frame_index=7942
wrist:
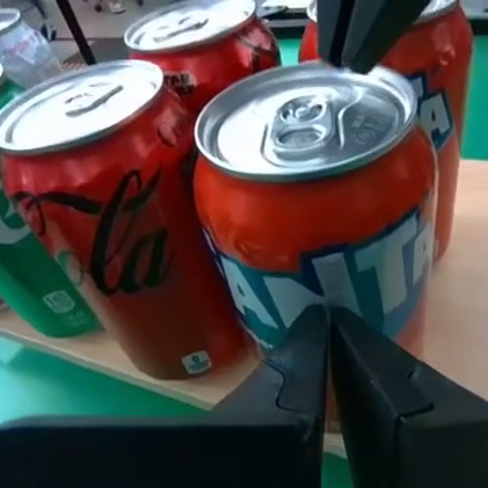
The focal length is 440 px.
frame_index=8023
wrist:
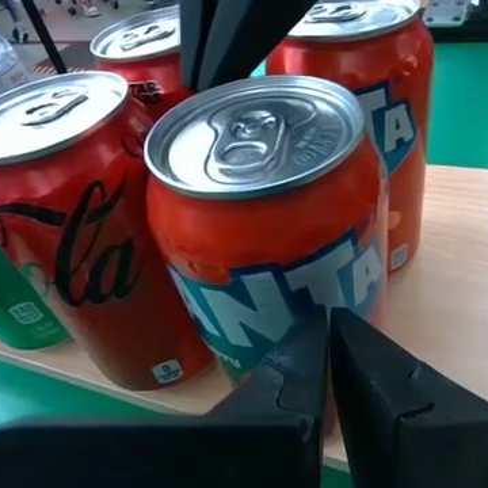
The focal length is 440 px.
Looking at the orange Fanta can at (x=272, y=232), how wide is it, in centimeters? 5.8 cm
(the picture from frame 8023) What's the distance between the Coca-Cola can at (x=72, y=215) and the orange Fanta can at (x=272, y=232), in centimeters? 6.5 cm
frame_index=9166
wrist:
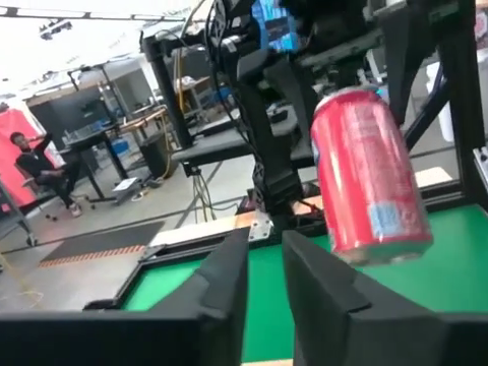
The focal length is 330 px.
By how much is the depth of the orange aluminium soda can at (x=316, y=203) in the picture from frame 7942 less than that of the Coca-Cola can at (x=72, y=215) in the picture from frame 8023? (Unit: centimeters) 3.2 cm
